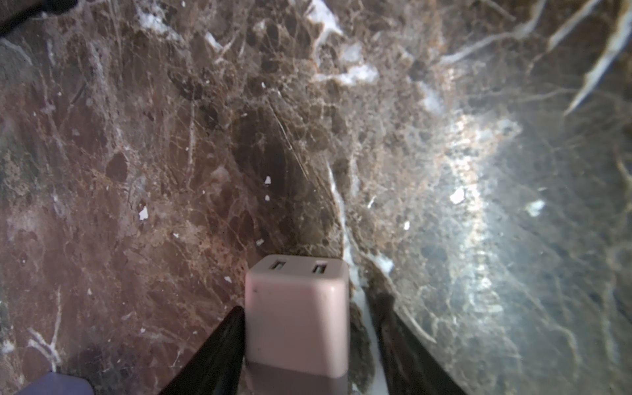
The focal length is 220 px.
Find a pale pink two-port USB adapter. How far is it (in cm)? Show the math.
Position in the image: (297, 307)
Endpoints: (245, 324), (349, 324)
Apparent size = 349 − 245 = 104 px
Real size ≈ 4.0 cm
Distance = focal length × real size ÷ apparent size = 220 × 4.0 ÷ 104 = 8.5 cm
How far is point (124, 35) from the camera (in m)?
0.12
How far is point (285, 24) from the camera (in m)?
0.10
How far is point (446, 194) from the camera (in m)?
0.09
